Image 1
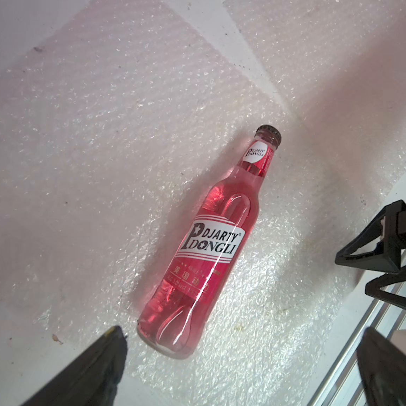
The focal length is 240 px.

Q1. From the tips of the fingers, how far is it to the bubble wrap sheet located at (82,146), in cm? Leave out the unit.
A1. 21

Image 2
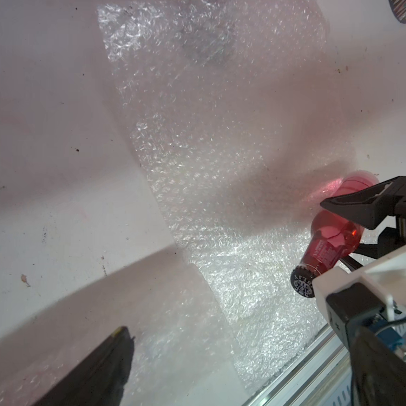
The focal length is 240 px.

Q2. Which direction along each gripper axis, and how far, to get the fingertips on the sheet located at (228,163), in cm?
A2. 1 left, 1 up, 20 forward

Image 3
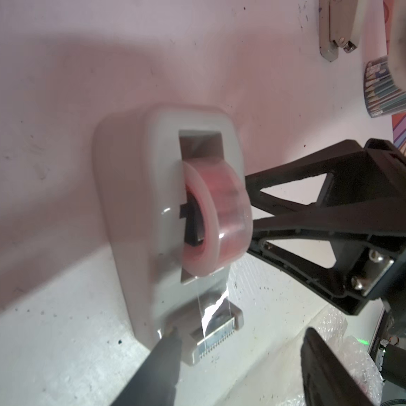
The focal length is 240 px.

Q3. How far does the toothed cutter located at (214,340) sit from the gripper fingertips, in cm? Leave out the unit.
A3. 3

